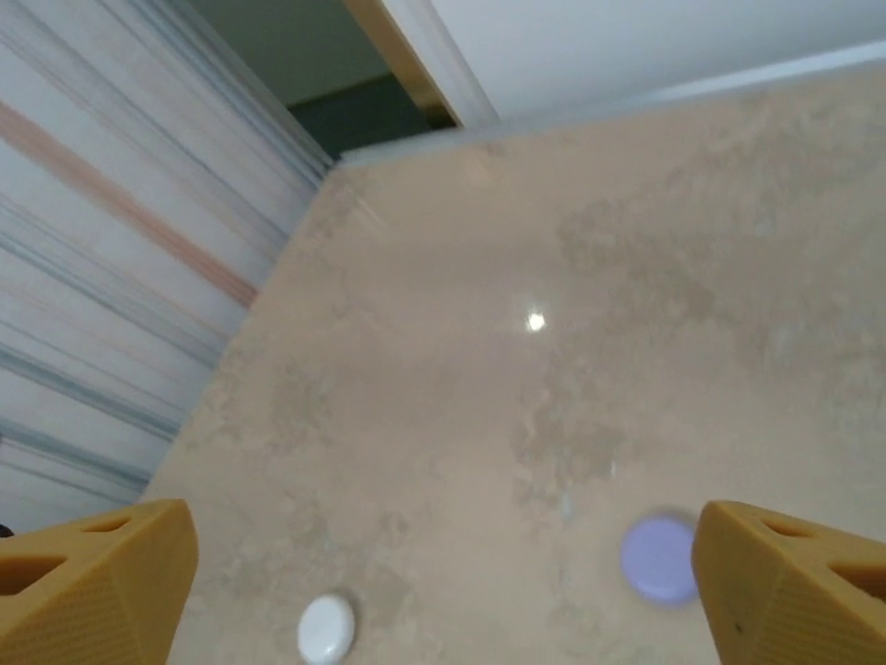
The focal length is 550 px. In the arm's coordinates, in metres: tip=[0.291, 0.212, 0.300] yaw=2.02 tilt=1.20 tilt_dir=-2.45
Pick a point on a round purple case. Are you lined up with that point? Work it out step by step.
Round purple case: at (661, 559)
Going straight down, the gripper lands: below the image
Gap right in the image ≈ -0.019 m
Gap up in the image ≈ 0.060 m
Image right, in the arm's axes = (cos(yaw), sin(yaw)) = (cos(2.02), sin(2.02)) = (-0.434, 0.901)
Image up, in the arm's axes = (-sin(yaw), cos(yaw)) = (-0.901, -0.434)
Move = gap right × image right + gap up × image up = -0.019 × (-0.434, 0.901) + 0.060 × (-0.901, -0.434) = (-0.046, -0.043) m
New position = tip + move = (0.291, 0.212) + (-0.046, -0.043) = (0.245, 0.169) m
Length of the move = √((-0.046)² + (-0.043)²) = 0.063 m
Lined up (within 0.02 m)? 0.063 ≥ 0.02, so no
